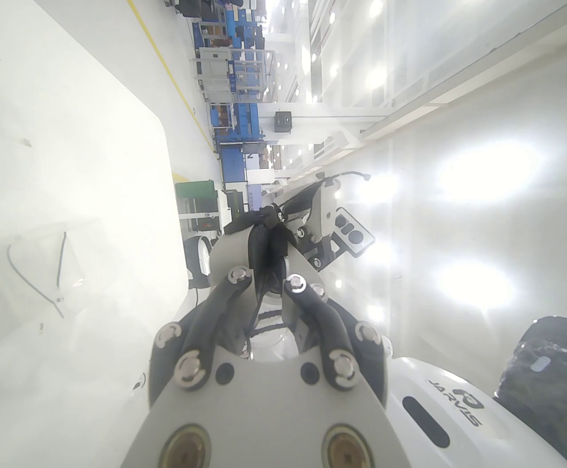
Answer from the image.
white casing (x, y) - (x=456, y=402)
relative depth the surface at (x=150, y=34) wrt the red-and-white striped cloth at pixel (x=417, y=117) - not in frame
